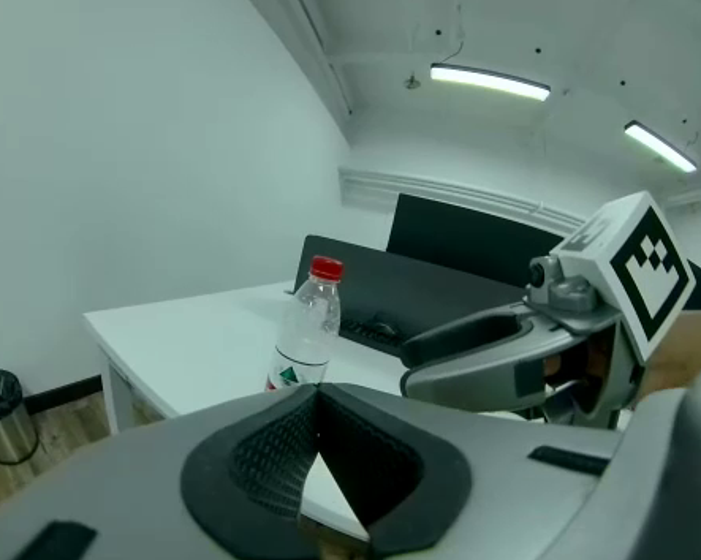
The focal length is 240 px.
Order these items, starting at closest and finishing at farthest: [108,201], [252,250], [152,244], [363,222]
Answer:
[108,201] → [152,244] → [252,250] → [363,222]

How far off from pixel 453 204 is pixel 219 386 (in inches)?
32.63

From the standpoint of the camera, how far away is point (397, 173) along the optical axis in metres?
3.247

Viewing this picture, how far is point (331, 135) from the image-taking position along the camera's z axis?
2725mm

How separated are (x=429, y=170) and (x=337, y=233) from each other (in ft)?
5.457

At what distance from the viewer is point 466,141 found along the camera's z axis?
3.117m

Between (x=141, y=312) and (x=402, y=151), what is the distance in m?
3.767

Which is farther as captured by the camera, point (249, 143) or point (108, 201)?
point (249, 143)

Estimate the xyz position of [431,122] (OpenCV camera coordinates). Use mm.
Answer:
(1290, -2353, 3208)

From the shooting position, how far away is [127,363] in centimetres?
26.1

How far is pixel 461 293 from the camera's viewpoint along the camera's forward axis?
686mm

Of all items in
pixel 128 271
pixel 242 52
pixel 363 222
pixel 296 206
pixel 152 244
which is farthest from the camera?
pixel 363 222

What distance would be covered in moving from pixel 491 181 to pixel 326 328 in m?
3.777

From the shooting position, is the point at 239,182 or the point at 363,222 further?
the point at 363,222

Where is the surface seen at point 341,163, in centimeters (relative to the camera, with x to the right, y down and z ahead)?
(-10.2, -167.3, 323.1)

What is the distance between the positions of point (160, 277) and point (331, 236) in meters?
2.623

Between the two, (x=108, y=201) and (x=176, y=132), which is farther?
(x=176, y=132)

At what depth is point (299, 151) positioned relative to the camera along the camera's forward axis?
212.7 cm

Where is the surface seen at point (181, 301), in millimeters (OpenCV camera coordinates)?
(-455, 62, 548)

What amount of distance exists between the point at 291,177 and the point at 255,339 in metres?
1.990

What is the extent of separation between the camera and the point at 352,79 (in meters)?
2.880

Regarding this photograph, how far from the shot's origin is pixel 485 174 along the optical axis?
309.2 centimetres

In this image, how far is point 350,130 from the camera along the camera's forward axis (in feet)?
11.439
